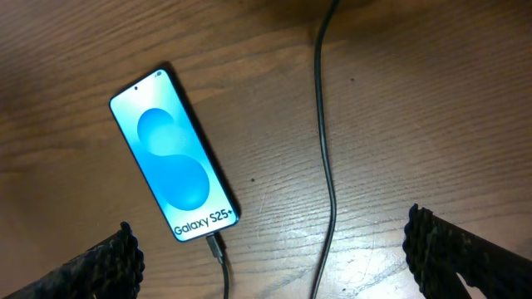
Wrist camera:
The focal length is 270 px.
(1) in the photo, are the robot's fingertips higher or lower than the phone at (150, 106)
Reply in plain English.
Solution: The robot's fingertips are lower in the photo.
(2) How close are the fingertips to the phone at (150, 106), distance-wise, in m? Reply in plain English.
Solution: Roughly 0.20 metres.
